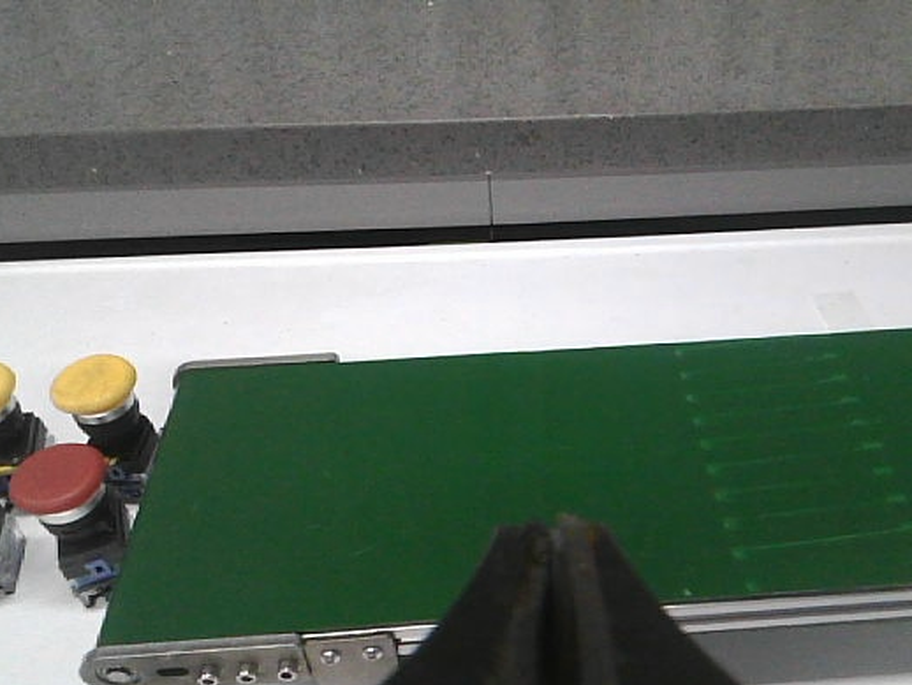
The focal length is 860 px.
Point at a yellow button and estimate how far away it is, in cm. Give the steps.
Pixel: (94, 386)
Edges: (53, 384), (134, 384)
Span in the image = 134 - 53 = 81 px
Physical span: about 3.7 cm
Distance from the camera = focal length * physical span / span in the image = 860 * 3.7 / 81 = 39.3 cm
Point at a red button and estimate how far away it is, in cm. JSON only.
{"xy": [55, 479], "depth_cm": 36.9}
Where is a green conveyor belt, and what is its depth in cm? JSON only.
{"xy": [324, 497], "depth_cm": 37.0}
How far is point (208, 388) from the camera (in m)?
0.416
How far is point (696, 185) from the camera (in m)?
0.603
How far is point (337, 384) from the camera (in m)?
0.418
